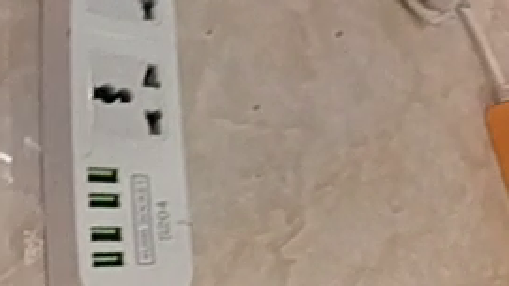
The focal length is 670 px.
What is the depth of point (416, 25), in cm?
44.4
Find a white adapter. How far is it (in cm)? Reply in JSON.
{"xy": [117, 217], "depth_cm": 24.1}
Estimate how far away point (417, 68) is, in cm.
43.2
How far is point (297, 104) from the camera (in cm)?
35.4
